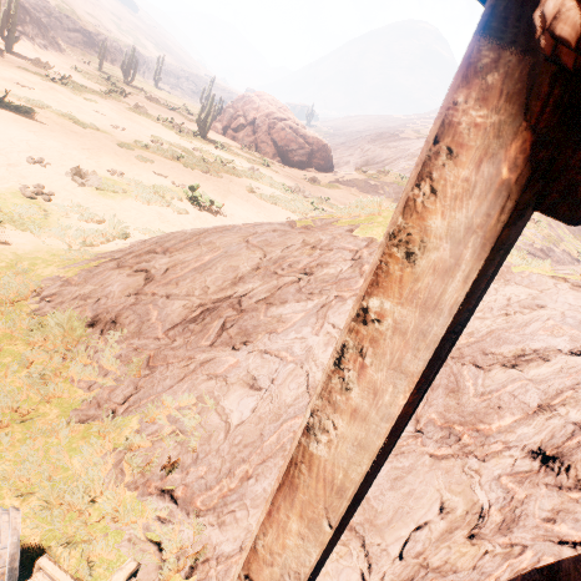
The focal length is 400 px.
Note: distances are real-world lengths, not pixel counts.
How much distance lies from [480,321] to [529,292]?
1.74ft

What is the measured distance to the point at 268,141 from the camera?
114 feet

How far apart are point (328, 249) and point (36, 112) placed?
15.1 meters

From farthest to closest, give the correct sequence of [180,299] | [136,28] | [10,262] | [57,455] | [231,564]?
[136,28], [10,262], [180,299], [57,455], [231,564]

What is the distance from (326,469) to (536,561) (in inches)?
75.3

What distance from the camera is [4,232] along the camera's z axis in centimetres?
658

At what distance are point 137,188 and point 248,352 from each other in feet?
28.3

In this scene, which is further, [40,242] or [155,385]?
[40,242]

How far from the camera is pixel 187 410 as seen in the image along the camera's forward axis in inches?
133

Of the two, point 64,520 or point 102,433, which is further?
point 102,433

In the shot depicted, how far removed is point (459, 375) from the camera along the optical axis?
3021mm

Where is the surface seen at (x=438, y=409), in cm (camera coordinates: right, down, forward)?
(112, 89, 292)

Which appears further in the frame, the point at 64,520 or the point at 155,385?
the point at 155,385

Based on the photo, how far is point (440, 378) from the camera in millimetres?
3050

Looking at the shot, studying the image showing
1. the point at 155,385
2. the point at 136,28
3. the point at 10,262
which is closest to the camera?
the point at 155,385

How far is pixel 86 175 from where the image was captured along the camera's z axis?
10.1 meters

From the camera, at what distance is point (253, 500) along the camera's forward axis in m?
2.94

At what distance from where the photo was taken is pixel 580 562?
1.42 meters

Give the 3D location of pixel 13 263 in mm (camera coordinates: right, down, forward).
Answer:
(-3837, -379, 5884)

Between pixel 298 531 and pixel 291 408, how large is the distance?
201 cm

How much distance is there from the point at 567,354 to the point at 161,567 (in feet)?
10.5

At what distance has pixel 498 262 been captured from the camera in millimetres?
824

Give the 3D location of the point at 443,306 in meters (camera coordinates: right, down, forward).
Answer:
(0.33, 0.03, 0.82)
